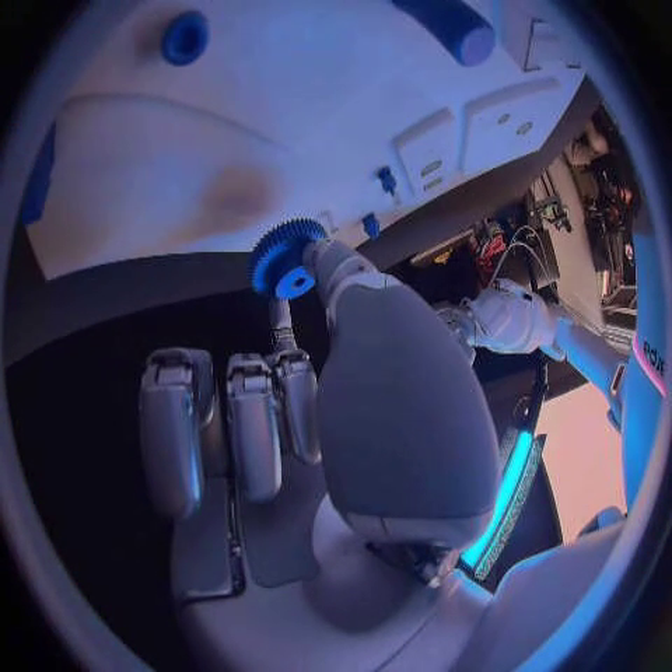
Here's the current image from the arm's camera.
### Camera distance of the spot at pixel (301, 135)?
It's roughly 8.9 cm from the lens.

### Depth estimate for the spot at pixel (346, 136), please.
About 10.2 cm from the camera.

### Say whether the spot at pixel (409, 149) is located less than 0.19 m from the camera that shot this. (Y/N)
Y.

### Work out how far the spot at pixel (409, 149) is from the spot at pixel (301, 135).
Around 9.3 cm.

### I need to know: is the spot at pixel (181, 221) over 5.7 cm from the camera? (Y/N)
Y.

